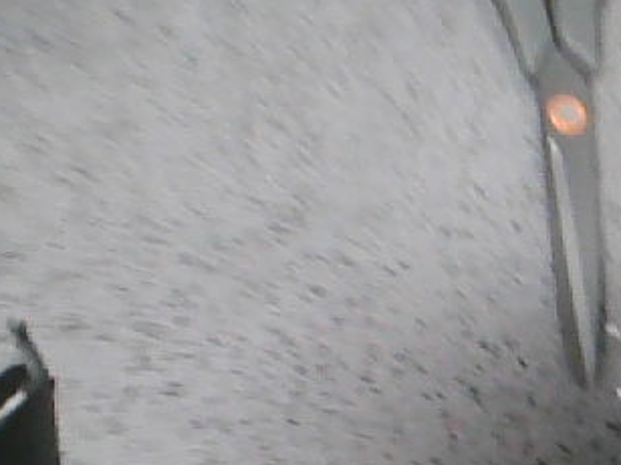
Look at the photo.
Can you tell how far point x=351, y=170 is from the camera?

11.5 inches

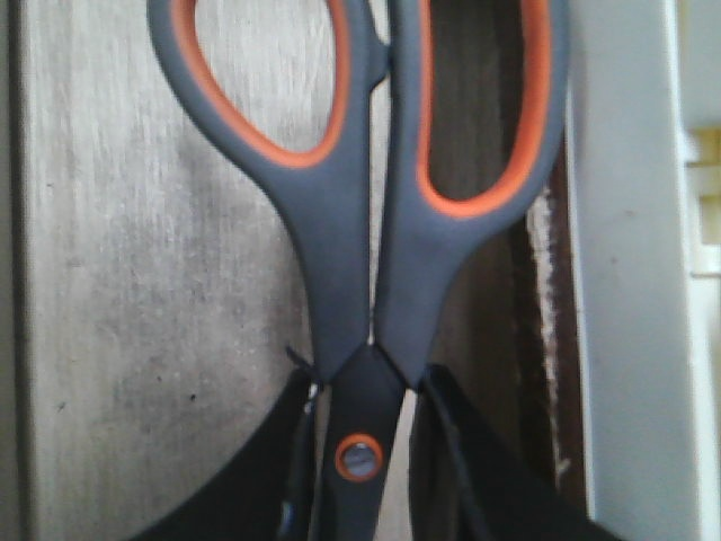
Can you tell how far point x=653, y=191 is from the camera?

4.3 inches

